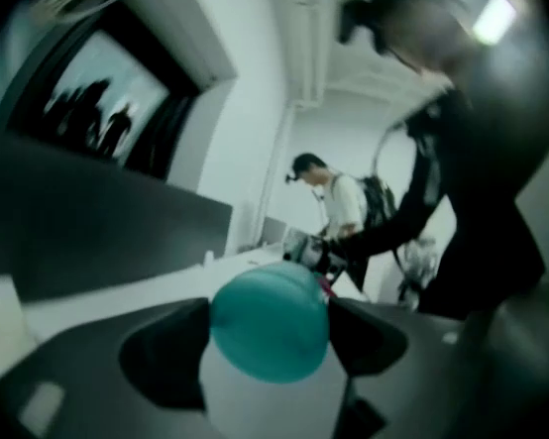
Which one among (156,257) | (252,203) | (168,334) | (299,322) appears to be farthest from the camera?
(252,203)

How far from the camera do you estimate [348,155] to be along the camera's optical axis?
1.742 metres

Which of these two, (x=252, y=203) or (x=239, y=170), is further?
(x=252, y=203)

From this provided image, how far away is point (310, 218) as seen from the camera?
1807mm

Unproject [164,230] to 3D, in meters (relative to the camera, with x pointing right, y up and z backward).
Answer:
(-0.279, -0.026, -0.326)

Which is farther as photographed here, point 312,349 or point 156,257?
point 156,257

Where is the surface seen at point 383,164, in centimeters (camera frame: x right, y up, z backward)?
(138.3, 71.5, -162.7)

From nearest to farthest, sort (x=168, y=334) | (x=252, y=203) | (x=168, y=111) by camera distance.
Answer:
(x=168, y=334), (x=168, y=111), (x=252, y=203)

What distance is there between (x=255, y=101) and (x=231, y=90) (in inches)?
13.57

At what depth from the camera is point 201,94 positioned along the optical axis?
70.4cm

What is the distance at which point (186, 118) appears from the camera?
27.12 inches

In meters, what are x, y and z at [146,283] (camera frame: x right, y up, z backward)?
(-0.321, -0.160, -0.282)

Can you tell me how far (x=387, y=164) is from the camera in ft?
5.280

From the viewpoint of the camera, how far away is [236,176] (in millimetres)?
985

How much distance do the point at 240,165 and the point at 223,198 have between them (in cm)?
28.6

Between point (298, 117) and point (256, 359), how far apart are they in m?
2.462

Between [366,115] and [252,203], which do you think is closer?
[252,203]

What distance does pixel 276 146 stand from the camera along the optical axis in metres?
1.662

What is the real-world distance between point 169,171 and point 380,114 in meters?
2.610

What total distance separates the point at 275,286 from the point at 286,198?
6.079 ft

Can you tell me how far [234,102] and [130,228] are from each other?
85.5 cm

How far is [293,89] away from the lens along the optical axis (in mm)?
1605

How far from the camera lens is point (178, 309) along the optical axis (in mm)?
53
